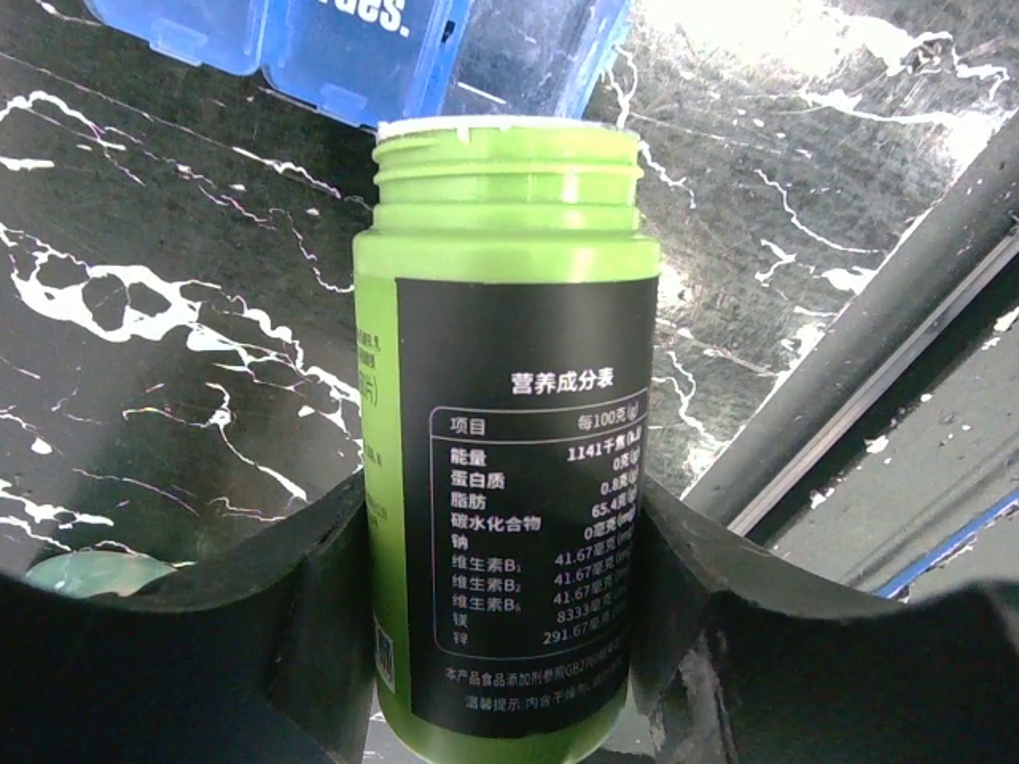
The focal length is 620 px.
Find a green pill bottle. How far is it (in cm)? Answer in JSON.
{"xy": [507, 266], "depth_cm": 8.1}
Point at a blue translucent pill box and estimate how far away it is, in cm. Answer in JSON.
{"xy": [370, 62], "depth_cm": 10.8}
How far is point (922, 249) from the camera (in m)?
0.177
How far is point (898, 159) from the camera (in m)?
0.144
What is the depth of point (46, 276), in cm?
15.3
